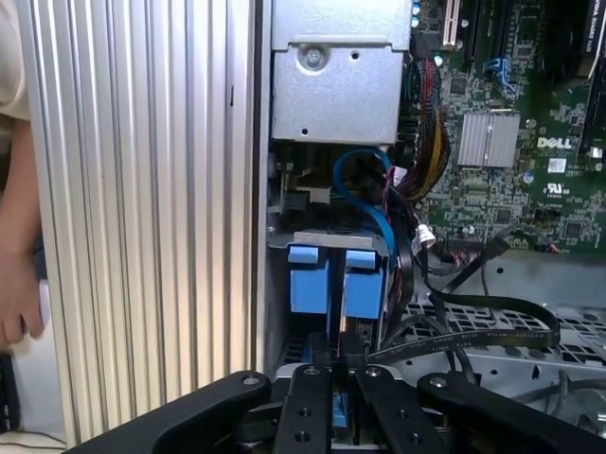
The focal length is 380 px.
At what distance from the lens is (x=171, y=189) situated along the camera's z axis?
0.381 meters

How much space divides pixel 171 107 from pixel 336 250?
247 millimetres

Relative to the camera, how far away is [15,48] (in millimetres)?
407

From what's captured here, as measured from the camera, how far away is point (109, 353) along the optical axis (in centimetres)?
42.9

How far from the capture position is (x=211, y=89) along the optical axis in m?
0.356

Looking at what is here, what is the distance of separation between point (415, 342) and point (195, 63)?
0.315 metres

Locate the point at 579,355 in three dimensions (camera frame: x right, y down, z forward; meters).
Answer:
(0.204, 0.092, 0.274)

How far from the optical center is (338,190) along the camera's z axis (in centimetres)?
26.4

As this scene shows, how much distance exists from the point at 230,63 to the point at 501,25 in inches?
9.03

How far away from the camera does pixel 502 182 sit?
1.032 ft

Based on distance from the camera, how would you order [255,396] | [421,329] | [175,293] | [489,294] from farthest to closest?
1. [175,293]
2. [489,294]
3. [421,329]
4. [255,396]

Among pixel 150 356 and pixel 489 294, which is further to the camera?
pixel 150 356

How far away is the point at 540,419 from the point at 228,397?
76 mm

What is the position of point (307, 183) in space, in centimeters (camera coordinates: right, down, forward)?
(0.2, -3.3, 26.0)

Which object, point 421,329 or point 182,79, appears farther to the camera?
point 182,79

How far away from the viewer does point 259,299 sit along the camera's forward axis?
0.209 metres

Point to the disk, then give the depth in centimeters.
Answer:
(363, 291), 21.1 centimeters

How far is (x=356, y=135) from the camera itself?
18.5cm
